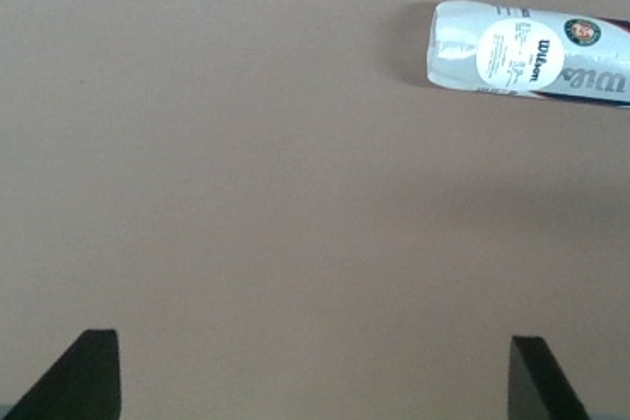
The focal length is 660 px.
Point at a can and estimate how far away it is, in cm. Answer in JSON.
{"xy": [485, 48], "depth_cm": 53.1}
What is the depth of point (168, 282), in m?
0.664
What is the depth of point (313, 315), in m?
0.664
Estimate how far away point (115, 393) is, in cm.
14.9
